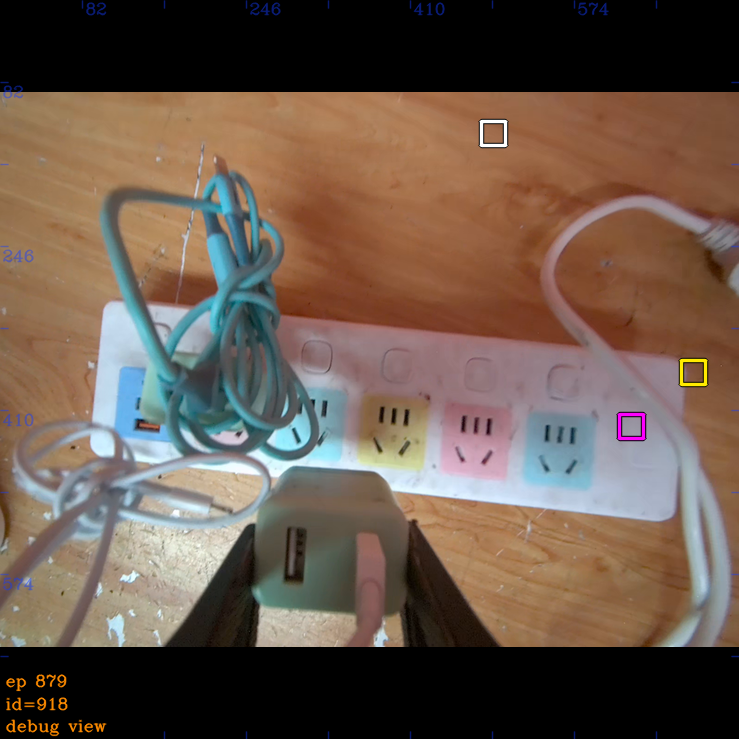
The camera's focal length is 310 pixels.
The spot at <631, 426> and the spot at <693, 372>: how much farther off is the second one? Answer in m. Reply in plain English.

About 0.037 metres further away.

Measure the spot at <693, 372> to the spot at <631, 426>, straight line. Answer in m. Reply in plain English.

About 0.076 metres, straight-line.

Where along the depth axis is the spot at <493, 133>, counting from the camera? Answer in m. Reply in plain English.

About 0.199 metres.

